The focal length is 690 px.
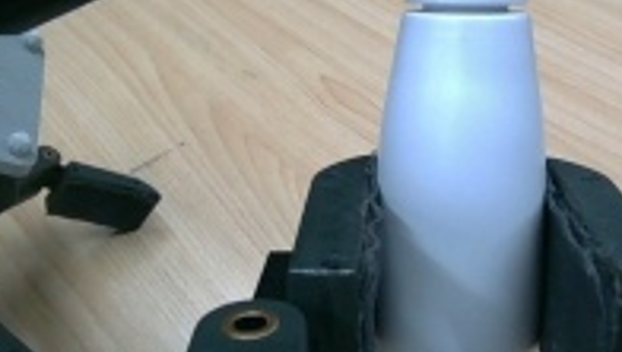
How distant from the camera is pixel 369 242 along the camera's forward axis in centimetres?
8.5

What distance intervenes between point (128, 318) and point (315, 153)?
11.1 cm

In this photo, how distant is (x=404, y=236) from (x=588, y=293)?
0.96 inches

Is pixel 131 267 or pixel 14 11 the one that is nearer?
pixel 131 267

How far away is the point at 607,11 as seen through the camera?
0.380 m

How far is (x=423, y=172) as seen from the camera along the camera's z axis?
87 mm

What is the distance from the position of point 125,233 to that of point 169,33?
0.475ft

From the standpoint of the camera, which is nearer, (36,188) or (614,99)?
(36,188)

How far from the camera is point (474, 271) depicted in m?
0.087

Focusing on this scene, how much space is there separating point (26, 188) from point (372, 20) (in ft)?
0.689

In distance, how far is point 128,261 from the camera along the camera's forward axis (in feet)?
1.000

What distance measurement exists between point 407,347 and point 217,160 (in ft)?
0.834

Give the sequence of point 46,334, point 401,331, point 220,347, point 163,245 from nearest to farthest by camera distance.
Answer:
point 220,347
point 401,331
point 46,334
point 163,245

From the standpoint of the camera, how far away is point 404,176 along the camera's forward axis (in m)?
0.089

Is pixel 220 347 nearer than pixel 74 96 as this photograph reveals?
Yes

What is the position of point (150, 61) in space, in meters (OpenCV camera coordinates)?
(-0.087, -0.064, 0.397)

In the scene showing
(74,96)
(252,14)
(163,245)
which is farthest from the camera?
(252,14)

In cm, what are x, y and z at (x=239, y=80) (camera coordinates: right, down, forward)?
(-3.7, -5.1, 37.6)

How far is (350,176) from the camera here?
0.098 meters

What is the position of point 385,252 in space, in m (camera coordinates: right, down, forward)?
(0.010, 0.010, 0.093)

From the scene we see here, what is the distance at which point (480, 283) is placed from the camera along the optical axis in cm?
8.8

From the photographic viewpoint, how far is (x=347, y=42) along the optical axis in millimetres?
386
